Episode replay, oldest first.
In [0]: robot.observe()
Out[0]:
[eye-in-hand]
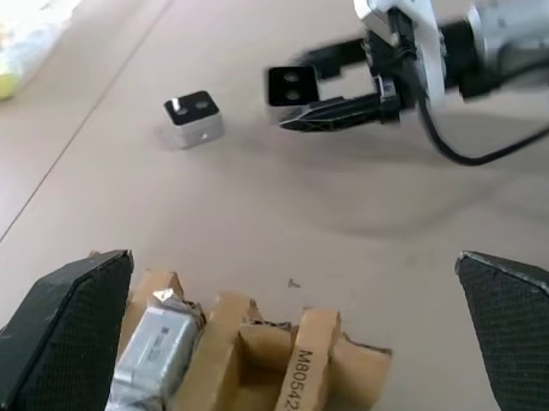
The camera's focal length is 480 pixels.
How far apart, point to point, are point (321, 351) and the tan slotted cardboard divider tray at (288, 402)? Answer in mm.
28
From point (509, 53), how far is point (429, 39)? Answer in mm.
68
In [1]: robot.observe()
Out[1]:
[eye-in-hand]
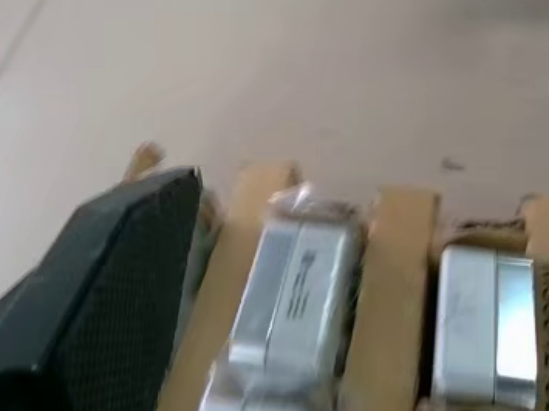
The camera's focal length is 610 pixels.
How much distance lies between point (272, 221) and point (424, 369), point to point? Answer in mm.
55
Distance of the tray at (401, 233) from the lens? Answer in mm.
174
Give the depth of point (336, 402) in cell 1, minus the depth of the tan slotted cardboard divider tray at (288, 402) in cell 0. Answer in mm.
-50
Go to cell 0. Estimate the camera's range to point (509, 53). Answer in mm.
320
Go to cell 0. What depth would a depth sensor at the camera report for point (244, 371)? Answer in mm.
236
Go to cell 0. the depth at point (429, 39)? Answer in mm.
289
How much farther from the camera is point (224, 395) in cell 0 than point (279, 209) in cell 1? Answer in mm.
41
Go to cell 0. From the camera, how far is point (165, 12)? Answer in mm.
556
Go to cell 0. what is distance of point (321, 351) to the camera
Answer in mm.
213
